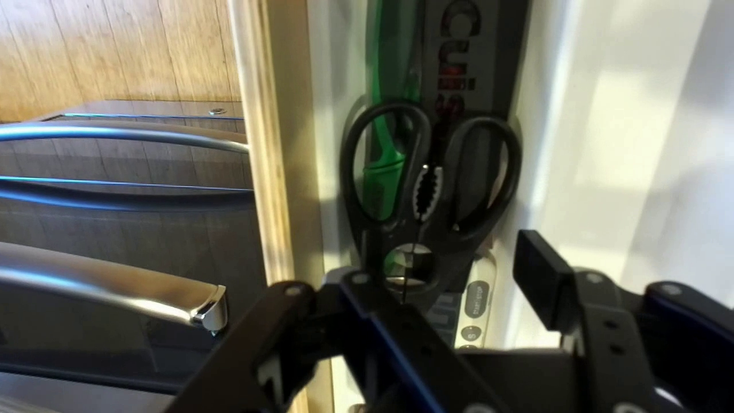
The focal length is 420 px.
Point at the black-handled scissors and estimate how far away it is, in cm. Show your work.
Position in the image: (375, 234)
Opposite edges: (345, 137), (488, 233)
Apparent size = √((488 - 345)² + (233 - 137)²) = 172 px
Actual size ≈ 8.3 cm
Distance from the camera = focal length · actual size / apparent size = 420 · 8.3 / 172 = 20.3 cm
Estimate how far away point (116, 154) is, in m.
0.62
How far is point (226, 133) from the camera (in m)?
0.57
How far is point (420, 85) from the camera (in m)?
0.19
